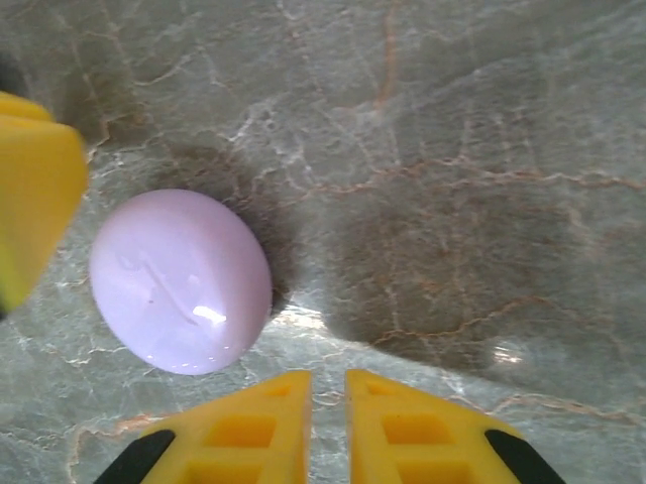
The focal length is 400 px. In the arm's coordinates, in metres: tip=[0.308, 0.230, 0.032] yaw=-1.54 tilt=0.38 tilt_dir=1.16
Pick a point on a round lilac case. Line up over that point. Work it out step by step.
Round lilac case: pixel (180, 277)
Where the gripper would land: (347, 353)
Gap right in the image ≈ -0.034 m
Gap up in the image ≈ 0.026 m
Image right, in the arm's axes = (cos(yaw), sin(yaw)) = (cos(-1.54), sin(-1.54)) = (0.031, -1.000)
Image up, in the arm's axes = (-sin(yaw), cos(yaw)) = (1.000, 0.031)
Move = gap right × image right + gap up × image up = -0.034 × (0.031, -1.000) + 0.026 × (1.000, 0.031) = (0.025, 0.035) m
Goal = tip + move = (0.308, 0.230) + (0.025, 0.035) = (0.333, 0.265) m
Length of the move = √(0.025² + 0.035²) = 0.043 m
Already lined up (within 0.02 m)? 0.043 ≥ 0.02, so no
